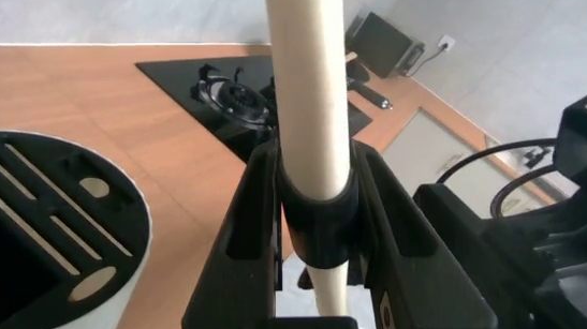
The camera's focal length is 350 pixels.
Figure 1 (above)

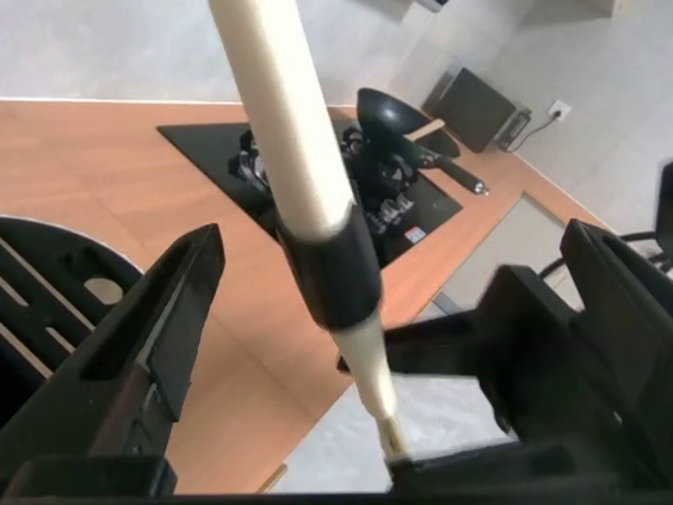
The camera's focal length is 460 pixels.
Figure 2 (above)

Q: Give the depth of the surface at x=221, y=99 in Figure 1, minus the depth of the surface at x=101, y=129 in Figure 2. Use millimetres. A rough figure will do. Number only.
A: 122
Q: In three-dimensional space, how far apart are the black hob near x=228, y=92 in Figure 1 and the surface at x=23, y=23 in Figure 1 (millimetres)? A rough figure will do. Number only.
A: 408
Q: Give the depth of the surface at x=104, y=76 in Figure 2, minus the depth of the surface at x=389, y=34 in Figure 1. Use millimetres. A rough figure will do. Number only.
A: -916
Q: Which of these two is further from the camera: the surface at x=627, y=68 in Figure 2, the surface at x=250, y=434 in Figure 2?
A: surface at x=627, y=68 in Figure 2
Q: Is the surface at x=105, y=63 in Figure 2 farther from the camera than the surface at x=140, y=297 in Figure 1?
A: Yes
